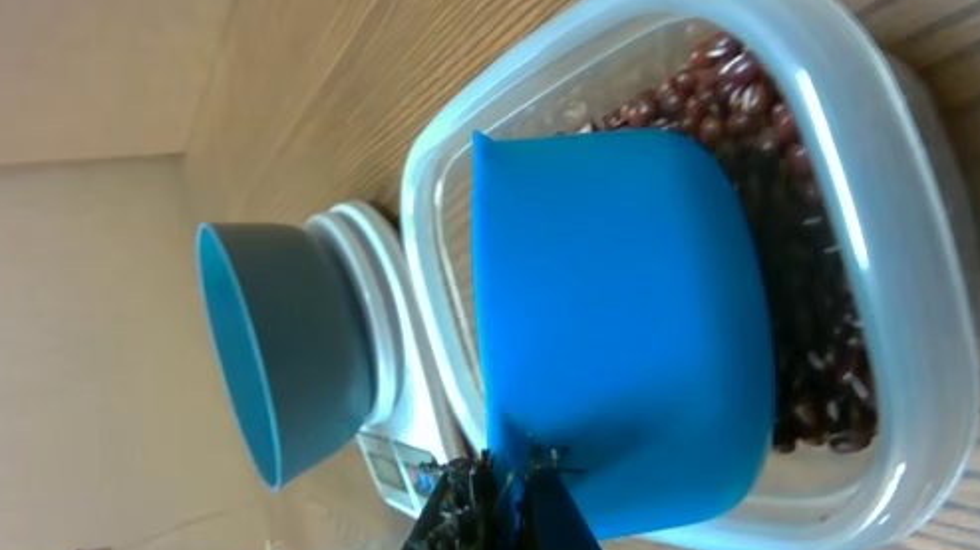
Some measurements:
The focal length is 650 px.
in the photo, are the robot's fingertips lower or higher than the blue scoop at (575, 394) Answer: The robot's fingertips are lower in the photo.
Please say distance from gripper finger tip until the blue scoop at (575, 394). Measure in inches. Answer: About 0.7 inches straight-line.
